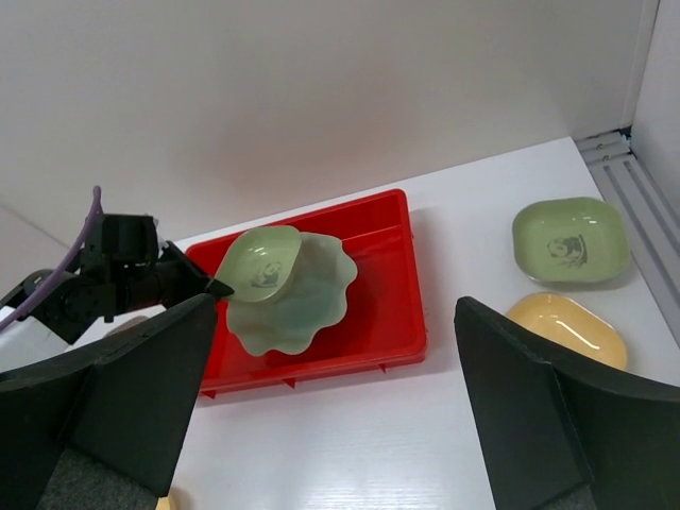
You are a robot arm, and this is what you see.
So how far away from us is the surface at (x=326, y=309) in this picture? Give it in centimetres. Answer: ~63.9 centimetres
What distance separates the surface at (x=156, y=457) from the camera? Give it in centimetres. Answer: ~10.5 centimetres
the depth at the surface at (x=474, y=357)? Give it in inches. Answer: ~5.0 inches
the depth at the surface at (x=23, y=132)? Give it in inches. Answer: ~27.8 inches
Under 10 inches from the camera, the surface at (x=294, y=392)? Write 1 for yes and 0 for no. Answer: 0
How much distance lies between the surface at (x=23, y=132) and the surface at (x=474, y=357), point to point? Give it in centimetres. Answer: ~86.3 centimetres
